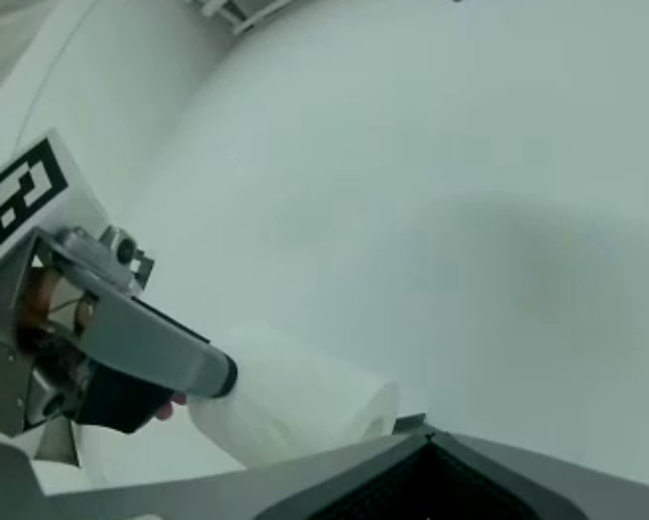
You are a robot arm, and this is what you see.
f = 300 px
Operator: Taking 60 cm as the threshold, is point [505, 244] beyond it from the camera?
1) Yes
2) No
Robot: 2
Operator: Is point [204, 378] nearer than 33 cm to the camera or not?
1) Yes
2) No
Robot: 1
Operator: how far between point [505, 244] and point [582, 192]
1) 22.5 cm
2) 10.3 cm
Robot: 2
